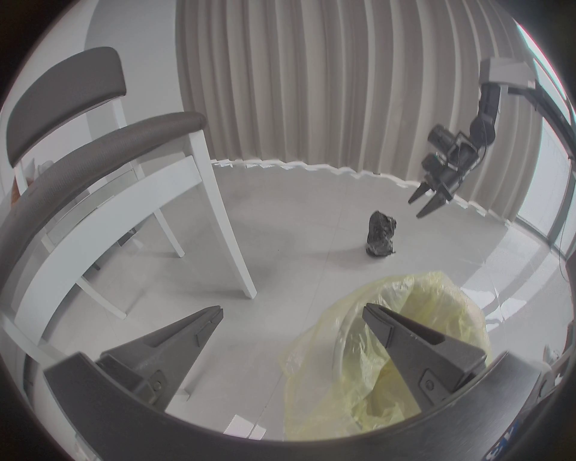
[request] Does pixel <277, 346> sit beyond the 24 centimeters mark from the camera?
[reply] Yes.
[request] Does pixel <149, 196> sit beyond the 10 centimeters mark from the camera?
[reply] Yes.
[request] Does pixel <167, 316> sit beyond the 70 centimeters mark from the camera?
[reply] No.
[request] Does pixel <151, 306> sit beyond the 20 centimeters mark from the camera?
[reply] Yes.
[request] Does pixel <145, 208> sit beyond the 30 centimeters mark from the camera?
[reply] No.
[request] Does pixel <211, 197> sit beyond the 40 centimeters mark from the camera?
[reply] No.
